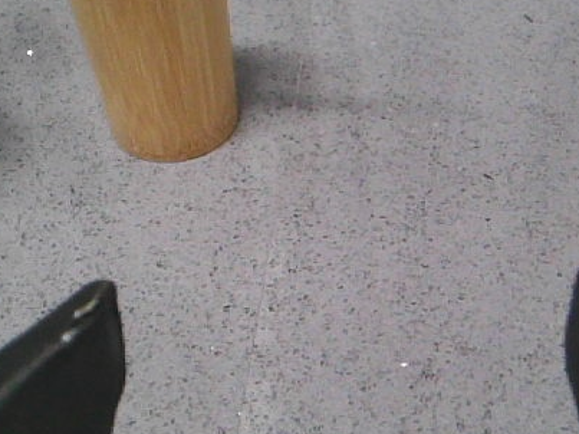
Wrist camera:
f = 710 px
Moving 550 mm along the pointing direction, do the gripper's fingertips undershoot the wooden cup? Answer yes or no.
no
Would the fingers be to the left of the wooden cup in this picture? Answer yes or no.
no
